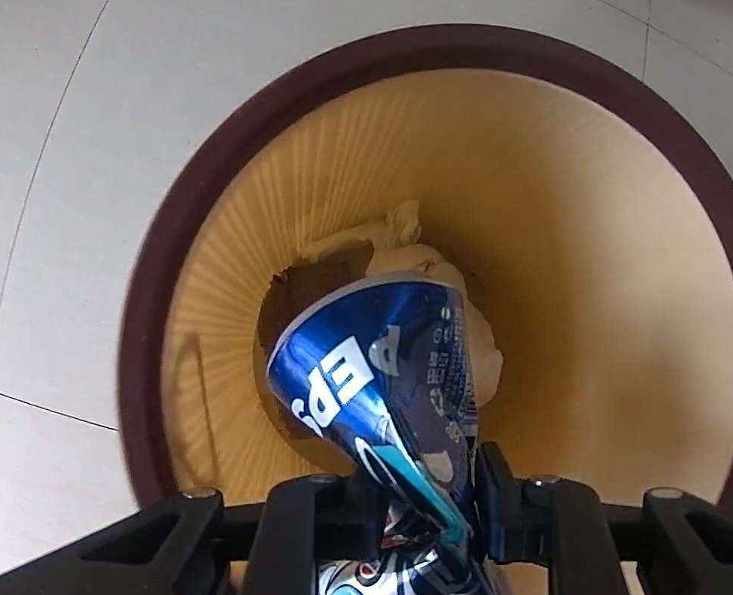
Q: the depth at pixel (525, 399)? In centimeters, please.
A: 36.6 cm
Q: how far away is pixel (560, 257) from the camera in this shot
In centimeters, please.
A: 30.8 cm
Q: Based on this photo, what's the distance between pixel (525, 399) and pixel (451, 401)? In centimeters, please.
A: 25.8 cm
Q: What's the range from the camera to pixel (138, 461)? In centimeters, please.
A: 15.6 cm
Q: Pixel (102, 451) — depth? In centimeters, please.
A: 60.8 cm
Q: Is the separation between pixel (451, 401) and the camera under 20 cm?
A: Yes
